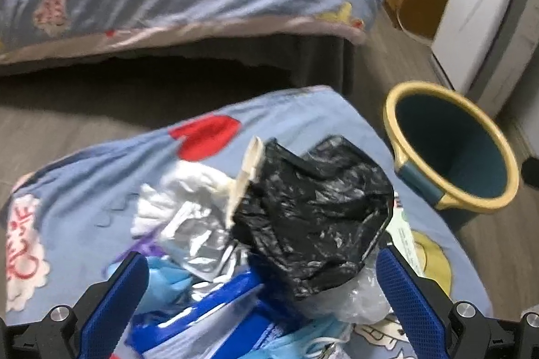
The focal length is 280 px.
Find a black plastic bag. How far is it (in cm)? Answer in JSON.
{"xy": [315, 212], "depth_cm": 21.4}
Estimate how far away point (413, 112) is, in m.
0.454
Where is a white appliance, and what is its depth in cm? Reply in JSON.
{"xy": [467, 52], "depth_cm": 75.4}
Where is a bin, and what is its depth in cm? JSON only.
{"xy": [452, 154], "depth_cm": 48.5}
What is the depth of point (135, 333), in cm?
17.3
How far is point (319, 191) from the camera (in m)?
0.225
